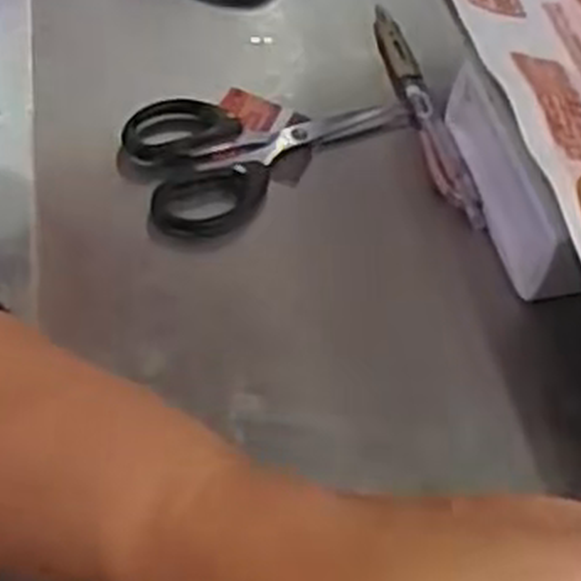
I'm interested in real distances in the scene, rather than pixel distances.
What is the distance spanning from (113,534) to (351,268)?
249 millimetres

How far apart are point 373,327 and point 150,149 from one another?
5.00 inches

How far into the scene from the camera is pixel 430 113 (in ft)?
1.606

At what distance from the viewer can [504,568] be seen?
225 mm

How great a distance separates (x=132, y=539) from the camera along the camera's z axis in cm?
24.6

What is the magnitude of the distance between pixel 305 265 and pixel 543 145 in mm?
124

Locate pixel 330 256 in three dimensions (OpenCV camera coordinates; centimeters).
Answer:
(1.8, -1.6, 48.1)

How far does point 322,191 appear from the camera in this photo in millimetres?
484

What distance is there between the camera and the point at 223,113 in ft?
1.577

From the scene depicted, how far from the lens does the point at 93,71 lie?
19.34 inches

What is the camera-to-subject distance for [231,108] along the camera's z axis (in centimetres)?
48.6

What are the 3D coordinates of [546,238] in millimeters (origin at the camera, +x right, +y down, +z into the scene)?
(102, -21, 420)

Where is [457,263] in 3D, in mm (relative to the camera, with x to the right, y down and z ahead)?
(74, -12, 469)

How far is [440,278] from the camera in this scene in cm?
47.0

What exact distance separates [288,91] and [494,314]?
14.5 cm

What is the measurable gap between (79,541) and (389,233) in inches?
10.10

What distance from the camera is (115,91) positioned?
19.18 inches

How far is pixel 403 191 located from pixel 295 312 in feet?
0.242
